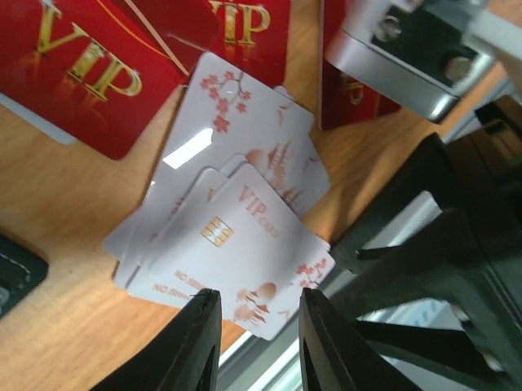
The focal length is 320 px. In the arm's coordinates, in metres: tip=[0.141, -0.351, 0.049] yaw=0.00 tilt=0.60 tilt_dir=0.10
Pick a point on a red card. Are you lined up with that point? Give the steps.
Red card: at (254, 34)
Going straight down, the gripper lands at: (207, 249)
Error right in the picture ≈ 0.022 m
Error up in the picture ≈ 0.076 m
Picture right, in the arm's axes = (cos(yaw), sin(yaw)) = (cos(0.00), sin(0.00)) = (1.000, 0.000)
Picture up, in the arm's axes = (-sin(yaw), cos(yaw)) = (0.000, 1.000)
Move = error right × picture right + error up × picture up = 0.022 × (1.000, 0.000) + 0.076 × (0.000, 1.000) = (0.022, 0.076) m
Target = tip + move = (0.141, -0.351) + (0.022, 0.076) = (0.163, -0.275) m
Length of the move = √(0.022² + 0.076²) = 0.079 m
Lined up (within 0.02 m)? 0.079 ≥ 0.02, so no
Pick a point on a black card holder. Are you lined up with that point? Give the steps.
Black card holder: at (22, 269)
Going straight down, the gripper lands at: (207, 249)
Error right in the picture ≈ -0.057 m
Error up in the picture ≈ 0.013 m, after correcting for the viewing angle (in raw pixels, the point is below the landing spot)
Picture right, in the arm's axes = (cos(yaw), sin(yaw)) = (cos(0.00), sin(0.00)) = (1.000, 0.000)
Picture up, in the arm's axes = (-sin(yaw), cos(yaw)) = (0.000, 1.000)
Move = error right × picture right + error up × picture up = -0.057 × (1.000, 0.000) + 0.013 × (0.000, 1.000) = (-0.057, 0.013) m
Target = tip + move = (0.141, -0.351) + (-0.057, 0.013) = (0.084, -0.338) m
Length of the move = √((-0.057)² + 0.013²) = 0.058 m
Lined up (within 0.02 m)? 0.058 ≥ 0.02, so no
